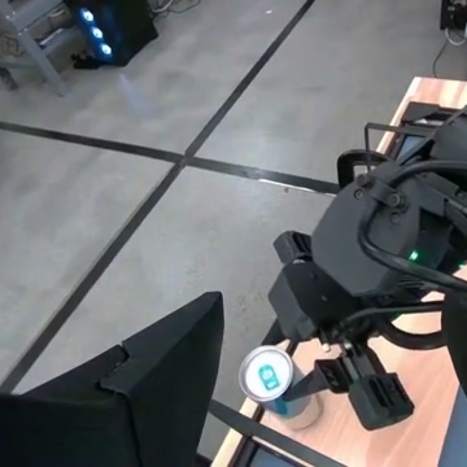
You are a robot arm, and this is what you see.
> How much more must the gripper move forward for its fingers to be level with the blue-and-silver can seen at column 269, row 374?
9 inches.
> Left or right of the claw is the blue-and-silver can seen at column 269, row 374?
Left.
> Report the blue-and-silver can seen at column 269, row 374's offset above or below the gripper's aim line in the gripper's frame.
Down: 8 inches.
